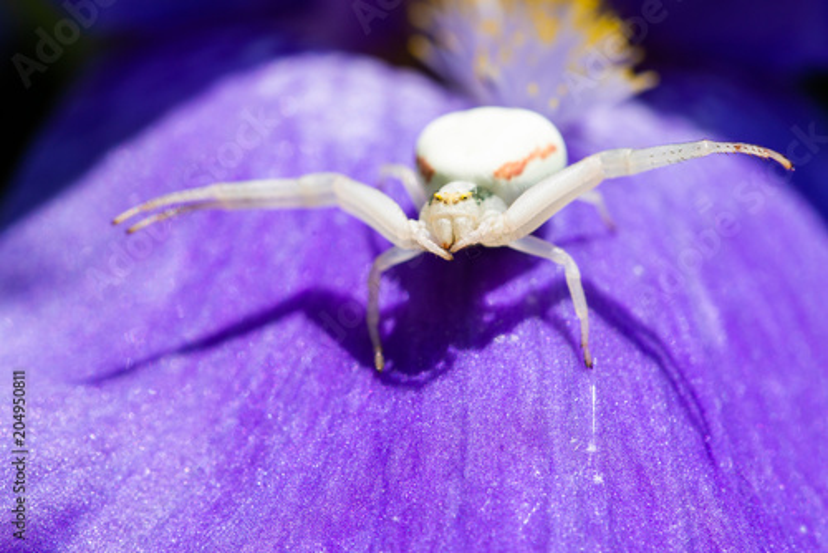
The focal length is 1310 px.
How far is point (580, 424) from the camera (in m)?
0.05
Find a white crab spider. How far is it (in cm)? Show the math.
Pixel: (461, 192)
Edges: (113, 222), (789, 163)
Size in the image = √((789 − 113)² + (222 − 163)²) = 679 px
True size ≈ 2.6 cm
Depth = focal length × true size ÷ size in the image = 1310 × 2.6 ÷ 679 = 5.0 cm
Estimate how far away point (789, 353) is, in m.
0.05
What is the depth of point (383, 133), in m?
0.06
